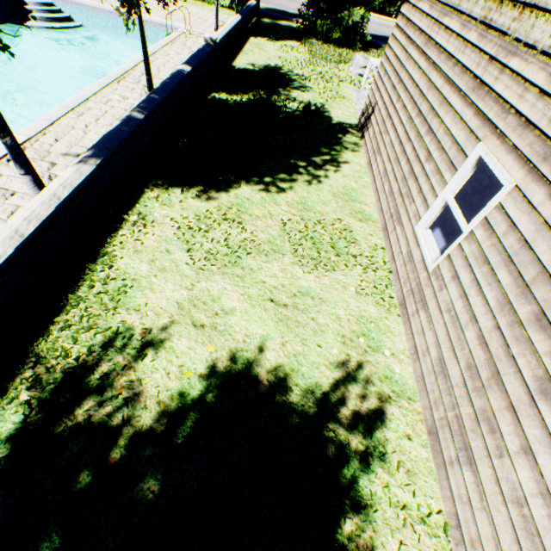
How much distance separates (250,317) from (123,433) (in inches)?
84.4

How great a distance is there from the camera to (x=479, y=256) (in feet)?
11.2

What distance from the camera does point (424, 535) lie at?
3.08 m

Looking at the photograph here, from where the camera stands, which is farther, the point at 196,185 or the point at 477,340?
the point at 196,185

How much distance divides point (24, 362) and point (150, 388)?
5.16 feet

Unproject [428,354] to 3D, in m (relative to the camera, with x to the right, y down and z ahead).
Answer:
(2.23, 1.15, 4.02)

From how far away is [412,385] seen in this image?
4.16 metres

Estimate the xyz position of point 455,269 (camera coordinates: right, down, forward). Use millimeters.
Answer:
(2481, -89, 3789)

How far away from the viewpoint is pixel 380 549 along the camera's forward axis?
9.63 ft

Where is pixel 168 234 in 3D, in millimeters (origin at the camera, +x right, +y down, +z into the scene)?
(-2000, -763, 5141)

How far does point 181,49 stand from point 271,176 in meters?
9.37

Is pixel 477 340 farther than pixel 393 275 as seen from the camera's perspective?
No

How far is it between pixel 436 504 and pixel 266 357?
2660 mm

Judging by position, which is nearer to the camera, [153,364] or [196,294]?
[153,364]

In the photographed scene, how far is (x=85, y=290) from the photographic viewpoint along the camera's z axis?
161 inches

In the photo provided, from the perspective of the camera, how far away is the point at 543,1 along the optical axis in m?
3.20

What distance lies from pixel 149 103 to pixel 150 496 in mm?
7435

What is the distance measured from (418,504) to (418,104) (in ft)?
22.4

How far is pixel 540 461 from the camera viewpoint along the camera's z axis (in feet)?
7.77

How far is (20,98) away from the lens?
10703 millimetres

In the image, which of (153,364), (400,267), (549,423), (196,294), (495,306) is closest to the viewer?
(549,423)

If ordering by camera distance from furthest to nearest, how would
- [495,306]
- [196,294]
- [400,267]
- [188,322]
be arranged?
[400,267] > [196,294] > [188,322] > [495,306]

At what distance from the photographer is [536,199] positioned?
9.30ft
